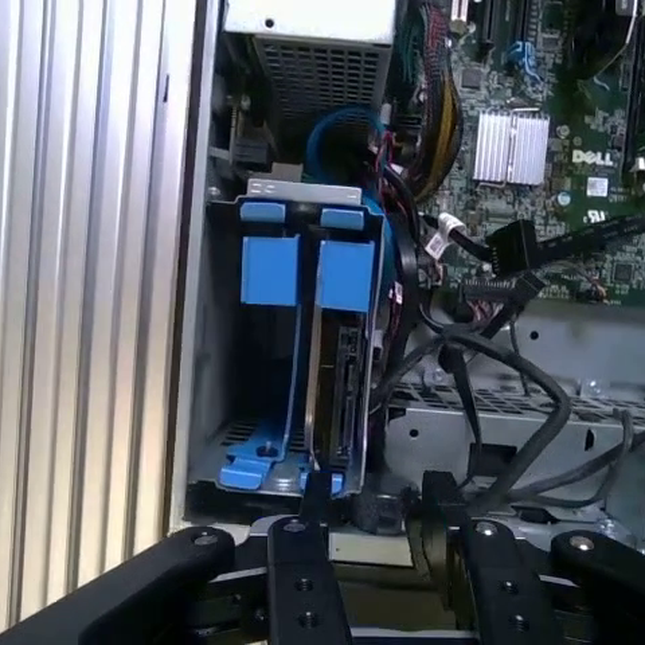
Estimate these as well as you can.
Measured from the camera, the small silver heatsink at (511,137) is 32.7 centimetres away.
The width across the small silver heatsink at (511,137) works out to 4.3 centimetres.
